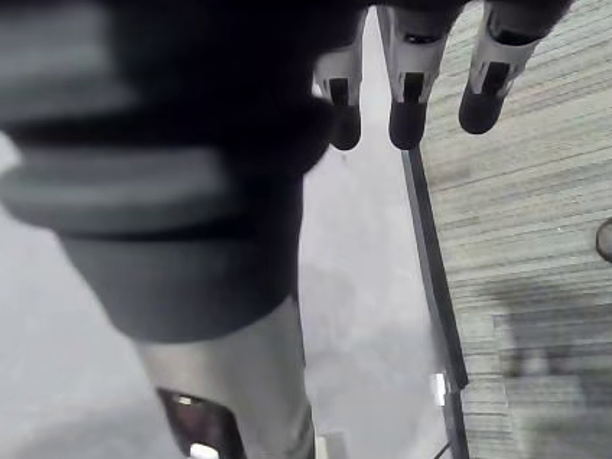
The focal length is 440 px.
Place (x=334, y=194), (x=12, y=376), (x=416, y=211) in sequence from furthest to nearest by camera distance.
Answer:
(x=416, y=211) → (x=334, y=194) → (x=12, y=376)

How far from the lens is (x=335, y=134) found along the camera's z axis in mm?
146

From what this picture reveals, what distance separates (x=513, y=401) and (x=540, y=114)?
399 millimetres

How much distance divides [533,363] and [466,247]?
0.183 m

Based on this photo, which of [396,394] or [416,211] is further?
[416,211]

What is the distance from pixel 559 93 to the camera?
560mm

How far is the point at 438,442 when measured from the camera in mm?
549

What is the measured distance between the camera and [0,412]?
7.58 inches

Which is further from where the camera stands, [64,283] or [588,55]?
[588,55]

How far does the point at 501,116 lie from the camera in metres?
0.604

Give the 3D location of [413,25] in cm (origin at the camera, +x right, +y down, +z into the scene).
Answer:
(2.9, -5.5, 11.6)

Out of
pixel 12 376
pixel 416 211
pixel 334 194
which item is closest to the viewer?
pixel 12 376

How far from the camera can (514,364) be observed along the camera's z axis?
0.574m

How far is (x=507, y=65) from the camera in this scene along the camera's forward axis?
0.132 metres

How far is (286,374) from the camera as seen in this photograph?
0.217ft

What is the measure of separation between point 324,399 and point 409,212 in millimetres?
340

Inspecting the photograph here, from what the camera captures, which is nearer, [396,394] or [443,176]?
[396,394]

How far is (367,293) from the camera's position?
18.79 inches

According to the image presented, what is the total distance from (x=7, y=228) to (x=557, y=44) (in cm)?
64.3

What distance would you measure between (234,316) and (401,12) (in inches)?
3.79

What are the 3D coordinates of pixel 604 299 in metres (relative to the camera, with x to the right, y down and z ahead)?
(0.379, 0.088, 0.516)

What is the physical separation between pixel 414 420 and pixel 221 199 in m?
0.537

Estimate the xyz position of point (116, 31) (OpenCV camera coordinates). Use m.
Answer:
(-0.017, -0.018, 0.041)
